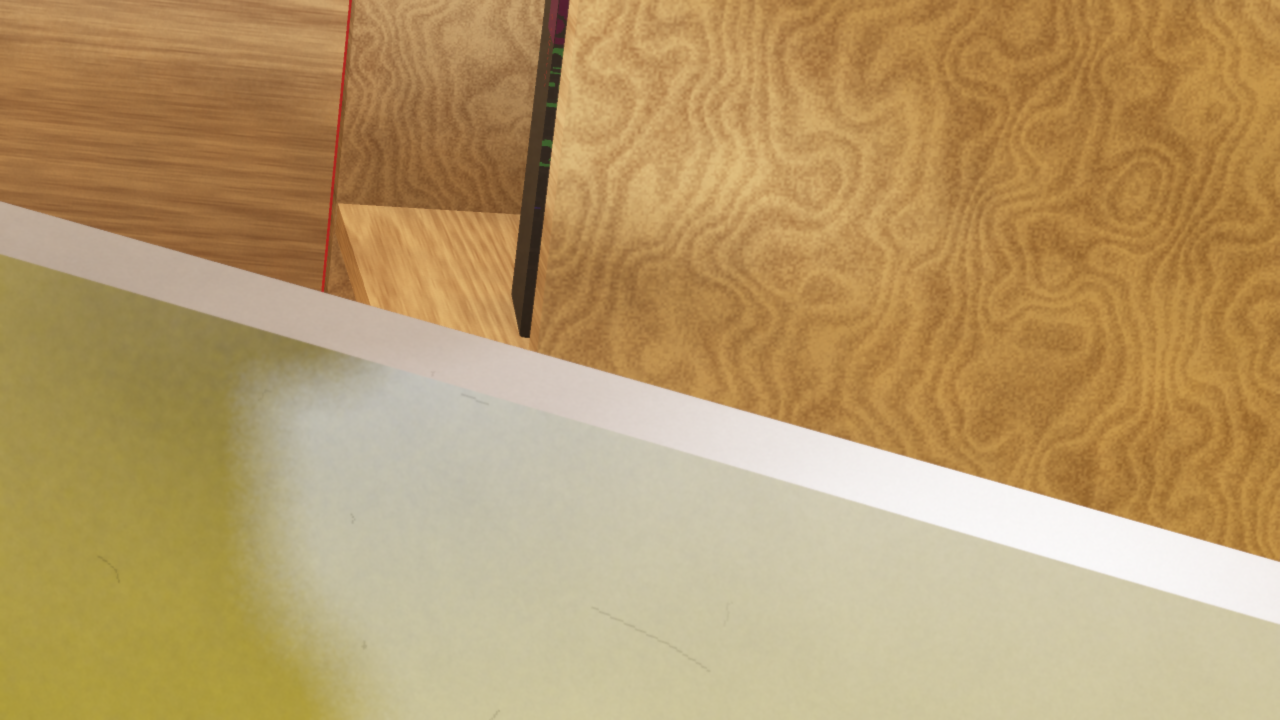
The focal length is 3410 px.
I need to know which of the spot at (349, 104) and the spot at (1008, 403) is farther from the camera.
[A] the spot at (1008, 403) [B] the spot at (349, 104)
Answer: [B]
Could you estimate how far the spot at (393, 279) is from the camera?
[A] 1.03 m [B] 0.55 m
Answer: [A]
How much distance separates the camera from the spot at (653, 71)?
[A] 0.72 m [B] 1.16 m [C] 0.45 m [D] 1.87 m
Answer: [A]
Is the spot at (475, 205) nearer than 0.8 m to the camera or not?
[A] Yes [B] No
Answer: [B]
How far is the spot at (779, 382) from me, looking through this camera?
[A] 1.25 m [B] 0.75 m
Answer: [B]
what is distance of the spot at (867, 392) to the camera
[A] 0.75 m [B] 0.42 m [C] 0.23 m [D] 1.37 m
Answer: [A]
